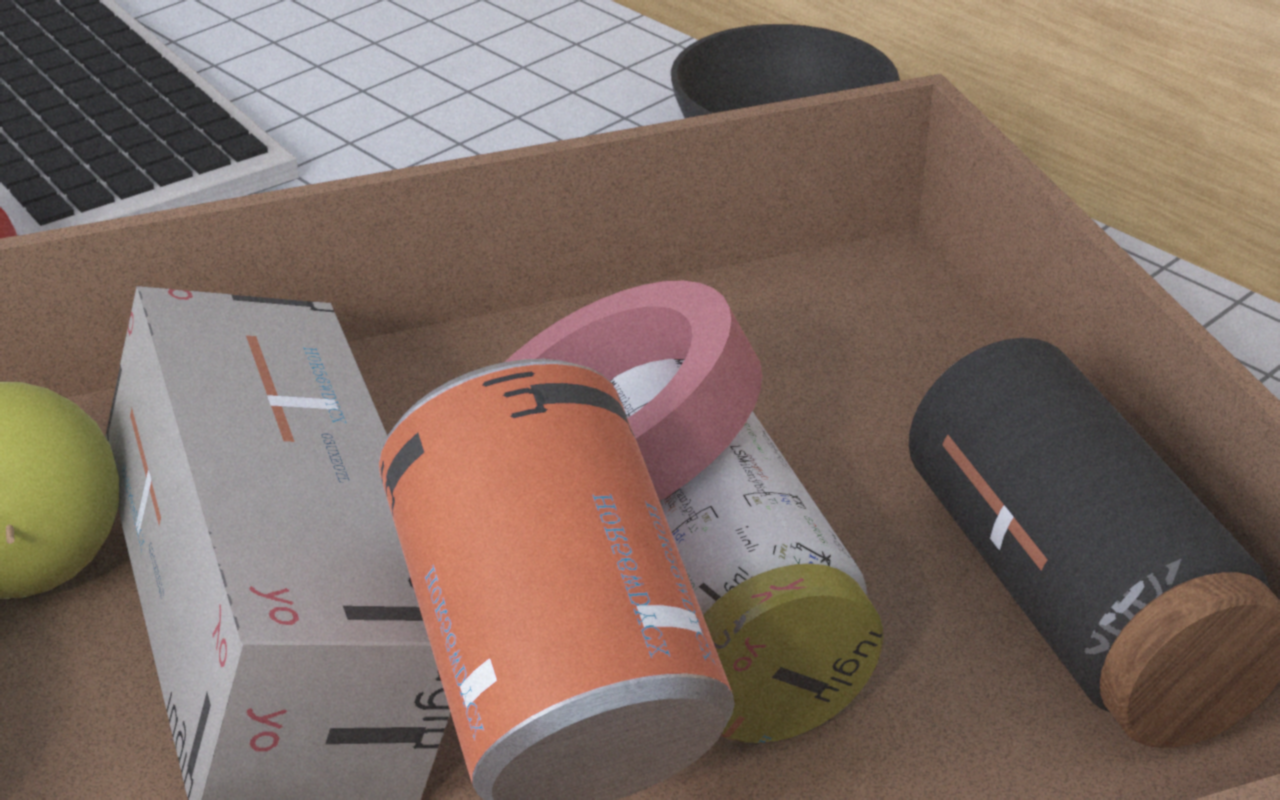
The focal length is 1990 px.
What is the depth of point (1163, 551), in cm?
61.4
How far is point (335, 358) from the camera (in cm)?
69.4
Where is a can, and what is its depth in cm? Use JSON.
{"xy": [551, 586], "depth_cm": 52.1}
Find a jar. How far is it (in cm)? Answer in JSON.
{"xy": [1099, 543], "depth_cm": 62.5}
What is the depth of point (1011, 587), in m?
0.662
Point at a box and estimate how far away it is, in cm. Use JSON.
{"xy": [270, 554], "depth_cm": 58.9}
